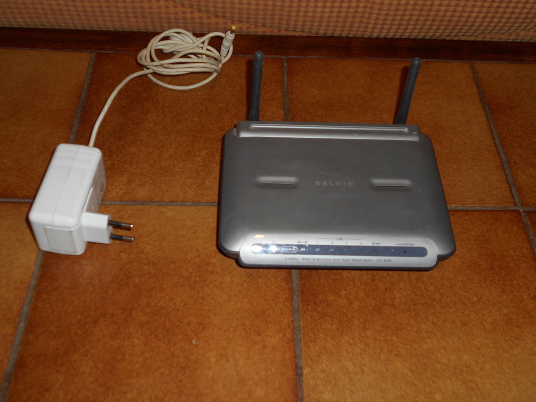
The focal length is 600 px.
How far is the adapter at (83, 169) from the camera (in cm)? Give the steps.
Endpoints: (180, 28), (61, 253)
Real size ~ 23.2 cm
Size in the image = sqrt((180 - 61)**2 + (253 - 28)**2) = 255 px
Depth = focal length * real size / size in the image = 600 * 23.2 / 255 = 54.6 cm
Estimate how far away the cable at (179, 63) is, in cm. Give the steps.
Endpoints: (88, 145), (235, 26)
Real size ~ 18.1 cm
Size in the image = sqrt((235 - 88)**2 + (145 - 26)**2) = 189 px
Depth = focal length * real size / size in the image = 600 * 18.1 / 189 = 57.5 cm
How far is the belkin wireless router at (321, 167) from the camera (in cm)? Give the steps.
Endpoints: (216, 222), (451, 222)
Real size ~ 19.3 cm
Size in the image = 451 - 216 = 235 px
Depth = focal length * real size / size in the image = 600 * 19.3 / 235 = 49.3 cm
